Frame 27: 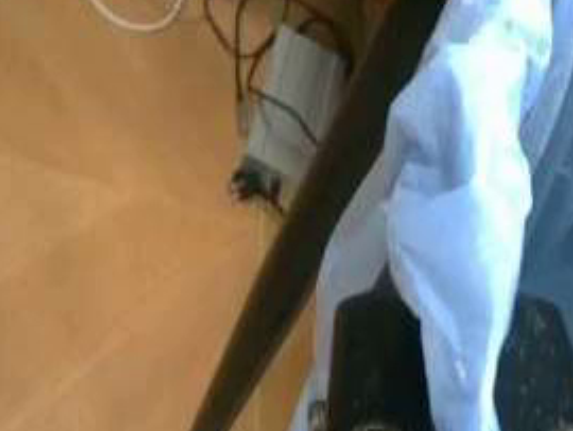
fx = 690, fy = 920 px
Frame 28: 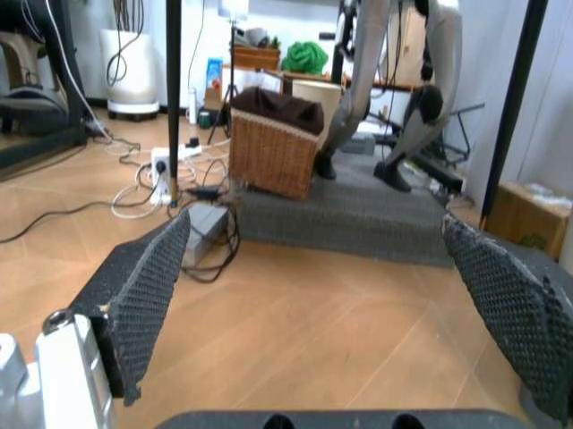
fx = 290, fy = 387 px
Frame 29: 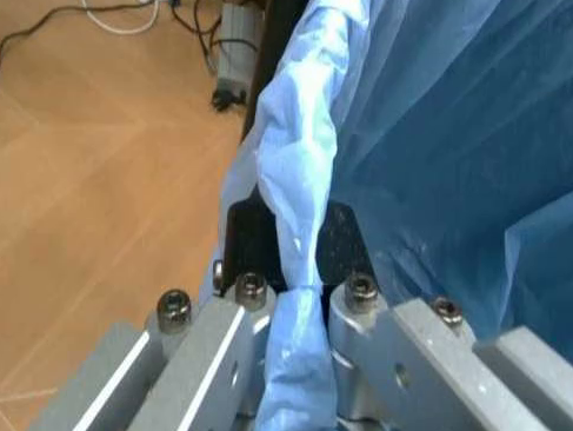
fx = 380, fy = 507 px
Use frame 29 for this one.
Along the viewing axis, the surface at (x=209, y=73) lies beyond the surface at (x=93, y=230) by 28.0 cm.
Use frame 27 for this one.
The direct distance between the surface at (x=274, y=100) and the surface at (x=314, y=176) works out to 66.3 cm.
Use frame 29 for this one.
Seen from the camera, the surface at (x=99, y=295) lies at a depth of 55.5 cm.
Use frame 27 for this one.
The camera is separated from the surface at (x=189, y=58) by 122.3 cm.
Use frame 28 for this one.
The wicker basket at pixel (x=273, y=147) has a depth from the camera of 99.7 cm.
